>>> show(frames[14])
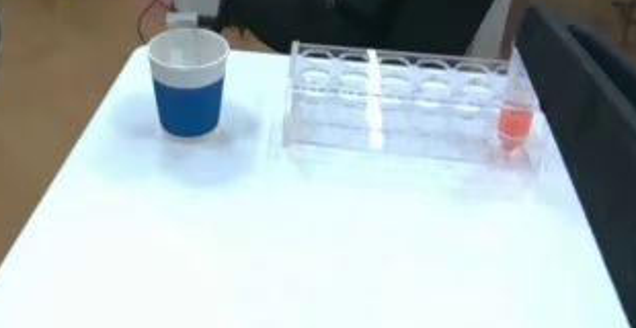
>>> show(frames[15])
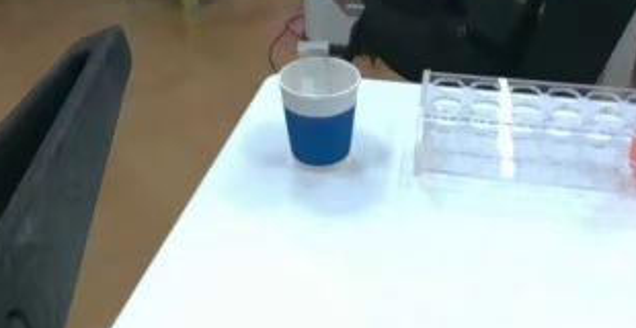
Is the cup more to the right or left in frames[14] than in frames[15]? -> left
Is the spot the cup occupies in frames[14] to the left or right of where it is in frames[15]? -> left
